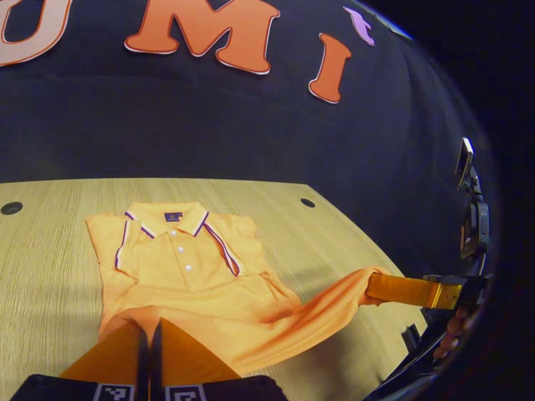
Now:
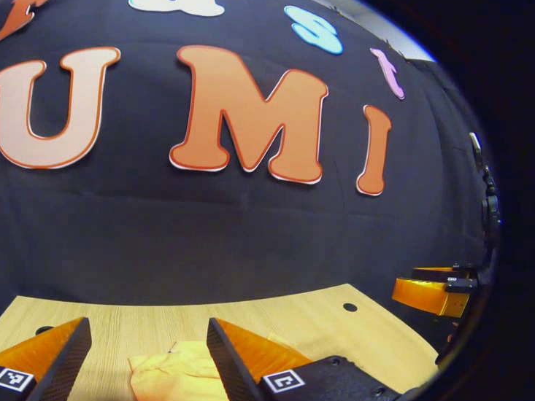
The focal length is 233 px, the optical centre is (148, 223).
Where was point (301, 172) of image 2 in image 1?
[249, 63]
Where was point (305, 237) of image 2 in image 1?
[255, 122]
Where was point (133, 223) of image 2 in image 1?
[92, 100]
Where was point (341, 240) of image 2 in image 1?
[294, 134]
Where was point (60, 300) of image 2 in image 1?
[24, 180]
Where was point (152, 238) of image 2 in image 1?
[109, 112]
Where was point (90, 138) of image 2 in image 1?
[56, 35]
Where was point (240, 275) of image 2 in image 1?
[193, 150]
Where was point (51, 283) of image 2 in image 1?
[19, 167]
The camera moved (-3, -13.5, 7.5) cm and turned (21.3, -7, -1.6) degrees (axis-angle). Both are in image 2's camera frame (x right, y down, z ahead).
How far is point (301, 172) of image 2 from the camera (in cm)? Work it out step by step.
Same point in image 1: (249, 63)
Lens distortion: too large to triangulate
Estimated depth ≈ 43.1 cm
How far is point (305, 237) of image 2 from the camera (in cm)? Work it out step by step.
Same point in image 1: (255, 122)
Lens distortion: too large to triangulate
Estimated depth ≈ 49.2 cm
